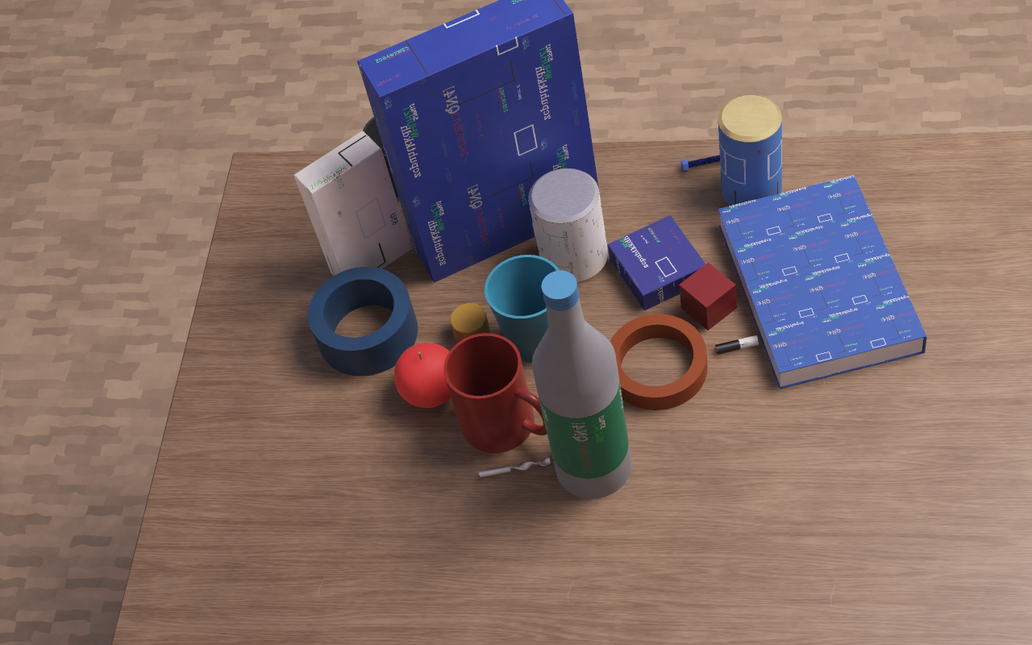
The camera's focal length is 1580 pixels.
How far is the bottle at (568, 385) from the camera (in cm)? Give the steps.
Real size ≈ 7.4 cm
Endpoints: (537, 391), (618, 378)
Size in pixels = √((618 − 537)² + (391 − 378)²) = 82 px
Depth = focal length × real size ÷ size in pixels = 1580 × 7.4 ÷ 82 = 142.6 cm
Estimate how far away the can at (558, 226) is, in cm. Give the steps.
Real size ≈ 7.1 cm
Endpoints: (534, 230), (602, 220)
Size in pixels = √((602 − 534)² + (230 − 220)²) = 69 px
Depth = focal length × real size ÷ size in pixels = 1580 × 7.1 ÷ 69 = 162.6 cm
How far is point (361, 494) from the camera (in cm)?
158.4
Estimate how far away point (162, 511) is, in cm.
160.5
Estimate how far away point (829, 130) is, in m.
2.771
